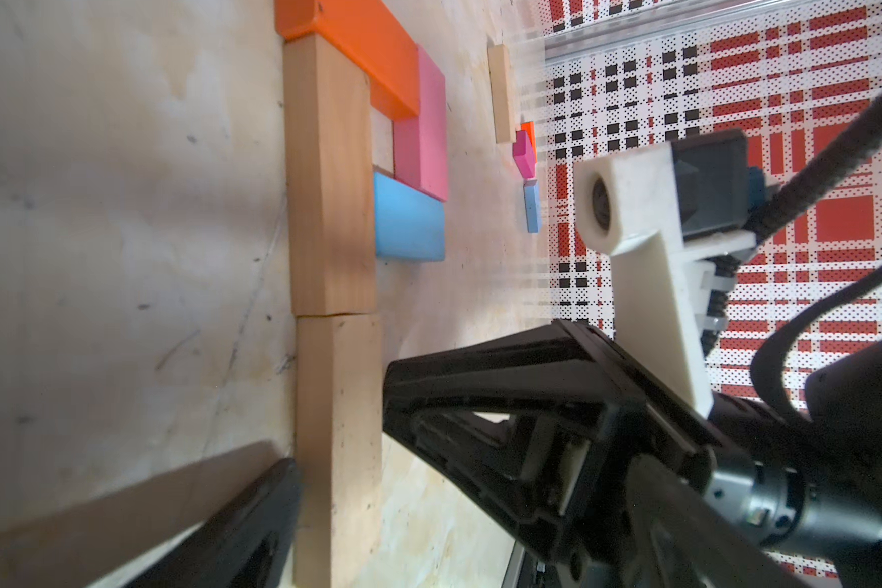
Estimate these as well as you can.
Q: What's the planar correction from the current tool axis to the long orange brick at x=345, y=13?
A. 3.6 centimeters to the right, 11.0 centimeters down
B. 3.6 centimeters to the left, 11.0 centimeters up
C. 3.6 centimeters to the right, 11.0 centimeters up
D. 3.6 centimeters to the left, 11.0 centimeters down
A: B.
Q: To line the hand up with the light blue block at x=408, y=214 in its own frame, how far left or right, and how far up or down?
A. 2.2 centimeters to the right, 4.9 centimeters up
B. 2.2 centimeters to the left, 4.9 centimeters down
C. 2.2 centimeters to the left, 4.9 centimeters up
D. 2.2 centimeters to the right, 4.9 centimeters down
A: C.
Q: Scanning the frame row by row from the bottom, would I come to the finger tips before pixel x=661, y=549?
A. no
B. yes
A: A.
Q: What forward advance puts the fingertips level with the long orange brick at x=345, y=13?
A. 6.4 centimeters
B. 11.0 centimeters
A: A.
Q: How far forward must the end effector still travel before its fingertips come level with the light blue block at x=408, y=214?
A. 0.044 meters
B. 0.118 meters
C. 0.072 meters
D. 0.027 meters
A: C.
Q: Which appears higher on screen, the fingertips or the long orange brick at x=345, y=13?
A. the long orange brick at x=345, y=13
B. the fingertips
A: A.
